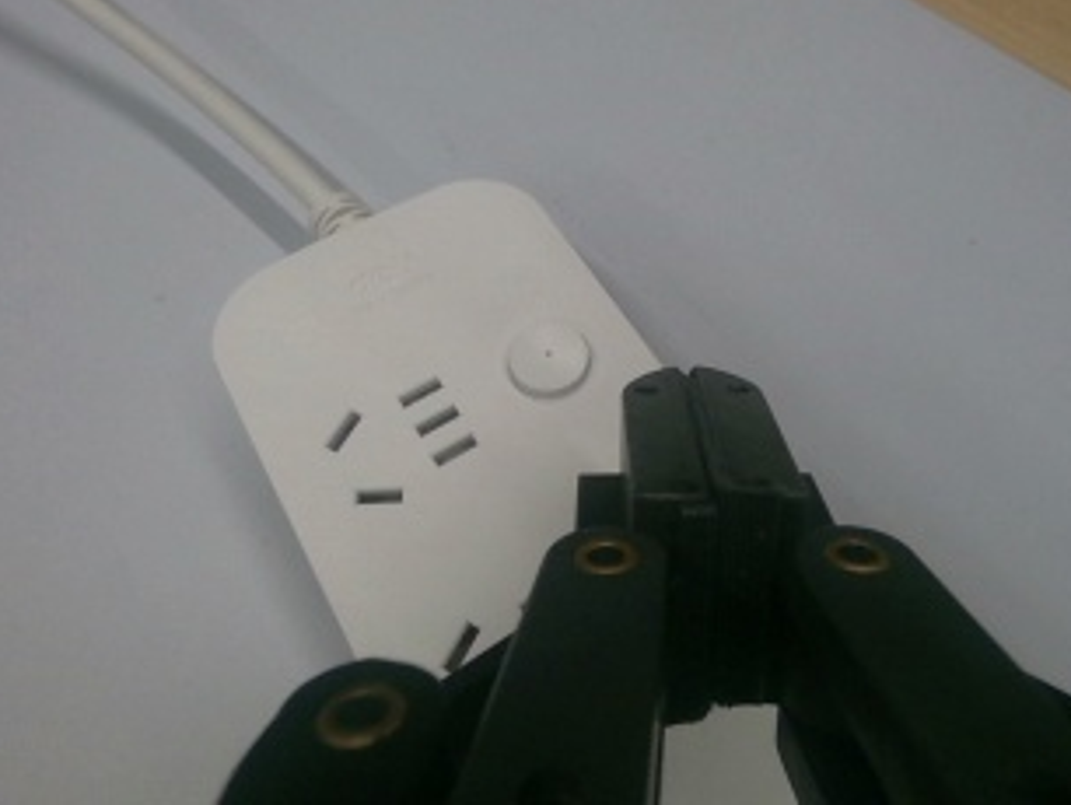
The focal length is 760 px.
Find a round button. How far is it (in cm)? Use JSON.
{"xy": [551, 348], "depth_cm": 13.5}
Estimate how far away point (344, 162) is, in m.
0.194
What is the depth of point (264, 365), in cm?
13.3
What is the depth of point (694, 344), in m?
0.174
